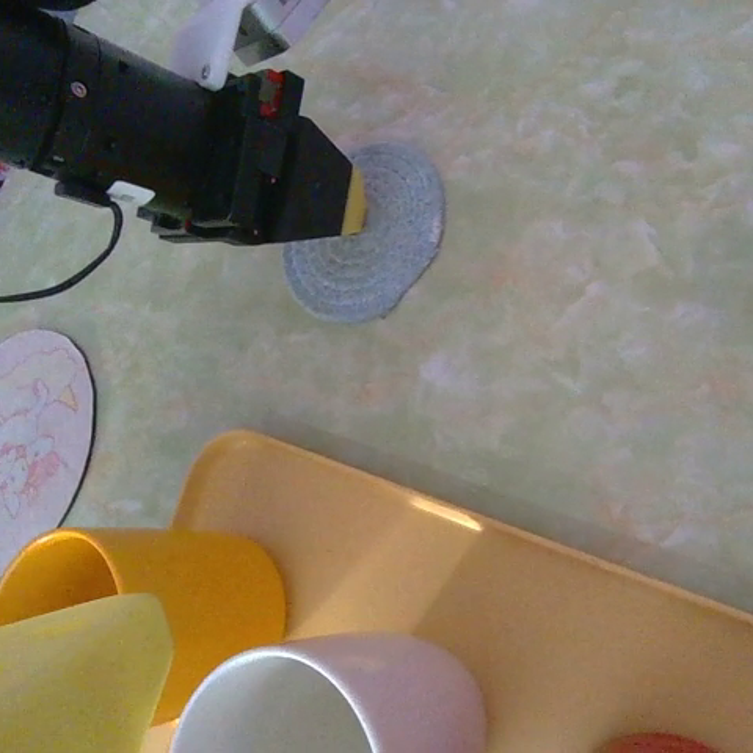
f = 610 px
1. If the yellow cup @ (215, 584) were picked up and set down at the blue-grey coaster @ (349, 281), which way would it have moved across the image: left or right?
Right.
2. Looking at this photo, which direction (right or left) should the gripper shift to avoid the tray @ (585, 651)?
Left.
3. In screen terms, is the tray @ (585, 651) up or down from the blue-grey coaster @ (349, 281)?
Down.
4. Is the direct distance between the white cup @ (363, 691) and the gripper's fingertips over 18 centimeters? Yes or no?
No.
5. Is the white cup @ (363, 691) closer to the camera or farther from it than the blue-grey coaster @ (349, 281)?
Closer.
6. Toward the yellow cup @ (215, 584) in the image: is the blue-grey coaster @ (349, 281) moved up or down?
Down.
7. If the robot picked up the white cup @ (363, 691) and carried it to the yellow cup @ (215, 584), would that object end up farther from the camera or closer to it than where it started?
Farther.
